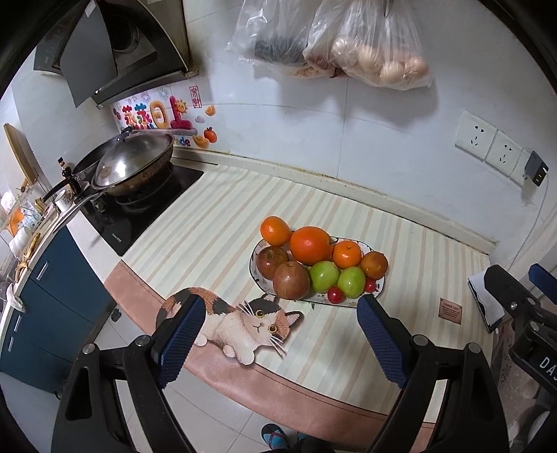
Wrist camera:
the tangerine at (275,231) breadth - 6.3 centimeters
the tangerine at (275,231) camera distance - 41.3 centimeters
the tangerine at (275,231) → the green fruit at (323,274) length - 12.3 centimeters
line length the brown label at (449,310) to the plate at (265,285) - 41.7 centimeters
